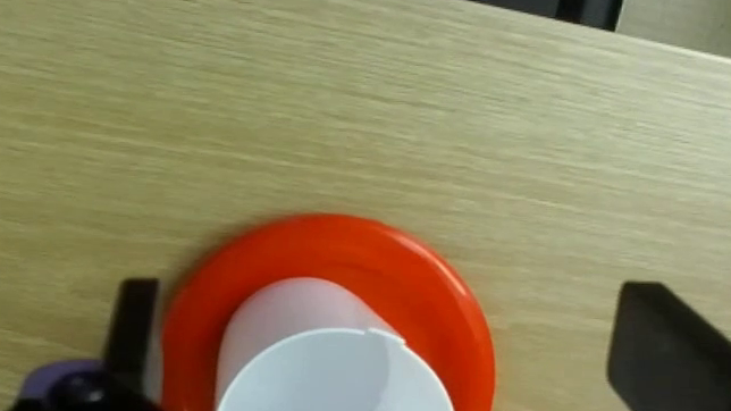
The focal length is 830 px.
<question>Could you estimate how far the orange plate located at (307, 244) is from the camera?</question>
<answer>323 millimeters</answer>
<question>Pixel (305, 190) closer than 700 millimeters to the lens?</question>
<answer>yes</answer>
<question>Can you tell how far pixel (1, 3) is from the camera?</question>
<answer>296 millimeters</answer>
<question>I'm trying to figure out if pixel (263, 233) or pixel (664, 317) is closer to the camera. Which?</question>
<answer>pixel (664, 317)</answer>
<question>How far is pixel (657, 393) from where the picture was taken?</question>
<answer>153 millimeters</answer>
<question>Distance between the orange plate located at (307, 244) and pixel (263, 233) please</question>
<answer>17 millimeters</answer>
